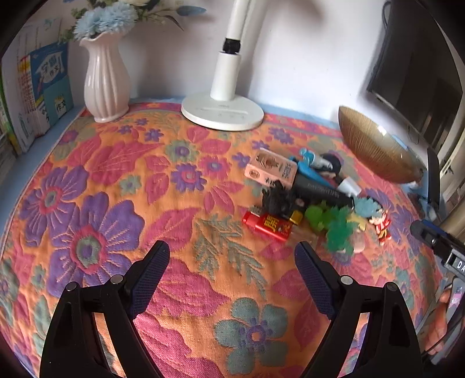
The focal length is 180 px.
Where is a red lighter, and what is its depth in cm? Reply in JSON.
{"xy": [267, 226], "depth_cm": 15.5}
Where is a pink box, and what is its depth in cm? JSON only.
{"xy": [270, 169], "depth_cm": 19.3}
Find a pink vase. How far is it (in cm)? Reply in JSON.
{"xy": [106, 78], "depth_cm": 18.7}
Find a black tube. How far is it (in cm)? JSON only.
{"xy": [322, 192], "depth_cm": 18.0}
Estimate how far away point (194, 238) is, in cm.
14.6
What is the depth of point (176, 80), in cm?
34.0
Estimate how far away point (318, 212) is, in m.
0.168
